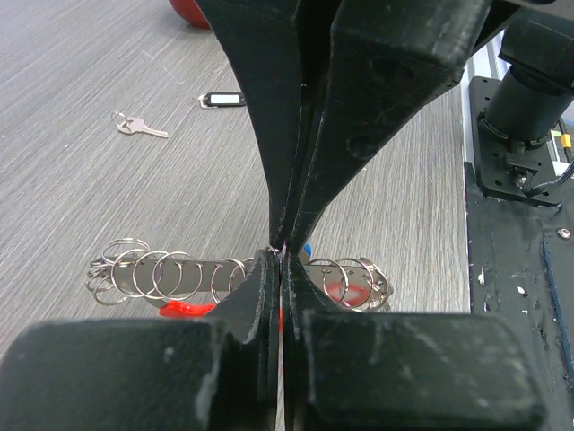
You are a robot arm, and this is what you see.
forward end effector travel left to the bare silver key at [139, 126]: 21.2 centimeters
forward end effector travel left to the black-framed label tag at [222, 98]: 26.0 centimeters
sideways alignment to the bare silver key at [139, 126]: Left 14.2 centimeters
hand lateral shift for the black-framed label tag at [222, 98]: Left 6.4 centimeters
